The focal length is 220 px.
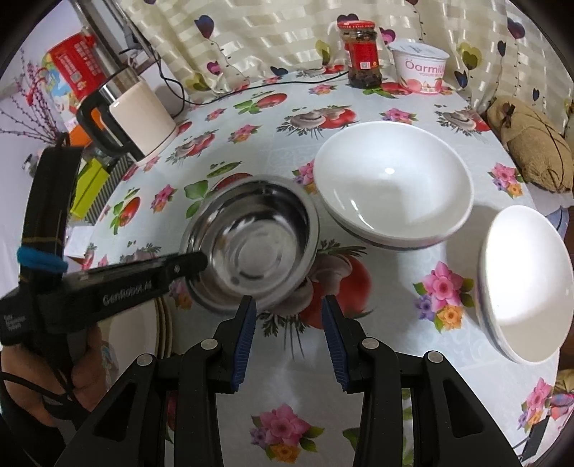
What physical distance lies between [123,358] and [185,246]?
0.158 meters

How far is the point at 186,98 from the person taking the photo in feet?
1.567

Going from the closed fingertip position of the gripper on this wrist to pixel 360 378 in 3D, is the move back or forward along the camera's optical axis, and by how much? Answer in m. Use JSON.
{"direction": "back", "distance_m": 0.066}

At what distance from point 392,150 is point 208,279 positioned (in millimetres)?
184

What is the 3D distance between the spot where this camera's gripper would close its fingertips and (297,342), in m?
0.052

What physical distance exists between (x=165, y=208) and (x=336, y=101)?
32.5 cm

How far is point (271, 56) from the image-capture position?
1.228 feet

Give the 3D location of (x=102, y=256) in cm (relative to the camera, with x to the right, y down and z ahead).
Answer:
(-35.3, 2.3, 31.3)

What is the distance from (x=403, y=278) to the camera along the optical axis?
158 mm

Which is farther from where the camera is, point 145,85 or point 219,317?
point 145,85

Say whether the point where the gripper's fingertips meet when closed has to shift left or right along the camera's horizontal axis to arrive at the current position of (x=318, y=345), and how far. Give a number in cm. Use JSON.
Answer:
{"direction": "right", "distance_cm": 2.3}

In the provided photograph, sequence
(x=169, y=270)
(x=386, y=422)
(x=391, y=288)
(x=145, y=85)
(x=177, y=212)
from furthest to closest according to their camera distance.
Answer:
(x=145, y=85), (x=177, y=212), (x=391, y=288), (x=169, y=270), (x=386, y=422)

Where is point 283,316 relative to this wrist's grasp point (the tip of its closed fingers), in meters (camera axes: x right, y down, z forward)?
(-0.003, 0.022, 0.045)

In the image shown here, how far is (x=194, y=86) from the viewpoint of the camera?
43.2 centimetres

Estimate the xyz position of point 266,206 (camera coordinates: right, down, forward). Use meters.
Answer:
(-0.018, -0.033, 0.190)

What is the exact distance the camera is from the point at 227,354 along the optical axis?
0.239 feet

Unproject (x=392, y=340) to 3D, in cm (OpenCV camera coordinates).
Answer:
(7.8, 7.1, 13.9)

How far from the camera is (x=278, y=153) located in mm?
273

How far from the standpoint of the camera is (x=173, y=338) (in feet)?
0.631

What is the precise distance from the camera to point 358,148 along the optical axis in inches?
6.01

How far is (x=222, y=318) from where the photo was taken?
189mm

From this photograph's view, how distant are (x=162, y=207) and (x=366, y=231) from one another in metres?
0.306

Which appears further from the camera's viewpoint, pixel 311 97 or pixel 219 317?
pixel 311 97

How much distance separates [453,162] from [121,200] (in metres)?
0.548

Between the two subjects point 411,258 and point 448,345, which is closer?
point 448,345

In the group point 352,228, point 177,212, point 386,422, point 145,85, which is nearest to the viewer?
point 386,422

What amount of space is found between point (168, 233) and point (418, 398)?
0.304 meters
